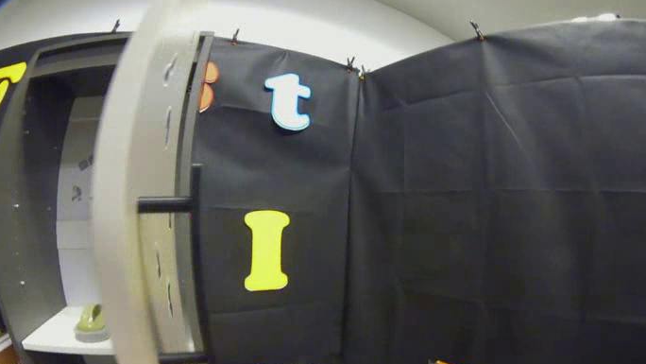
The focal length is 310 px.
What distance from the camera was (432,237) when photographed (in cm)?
78.9

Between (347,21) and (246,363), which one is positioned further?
(347,21)

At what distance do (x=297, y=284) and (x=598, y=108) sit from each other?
1.003 m

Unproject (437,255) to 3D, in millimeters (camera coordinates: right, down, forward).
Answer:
(307, 219, 764)

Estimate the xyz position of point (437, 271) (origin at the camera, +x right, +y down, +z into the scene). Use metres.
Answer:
(0.307, 0.268, 0.754)

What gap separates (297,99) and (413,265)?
2.250 feet

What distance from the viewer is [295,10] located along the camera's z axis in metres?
1.098

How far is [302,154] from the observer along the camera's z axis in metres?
0.965

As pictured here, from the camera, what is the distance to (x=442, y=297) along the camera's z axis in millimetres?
722

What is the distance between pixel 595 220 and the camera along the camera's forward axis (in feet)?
1.570

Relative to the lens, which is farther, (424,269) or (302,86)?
(302,86)

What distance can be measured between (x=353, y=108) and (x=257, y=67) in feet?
1.227

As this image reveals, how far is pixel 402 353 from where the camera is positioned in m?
0.771

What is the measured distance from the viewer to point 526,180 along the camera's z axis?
0.619 meters

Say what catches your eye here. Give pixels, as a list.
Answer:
- white shelf [56, 335]
- cabinet door [141, 189]

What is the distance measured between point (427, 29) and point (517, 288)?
1.541m

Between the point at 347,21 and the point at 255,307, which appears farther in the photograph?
the point at 347,21

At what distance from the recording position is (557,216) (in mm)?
550
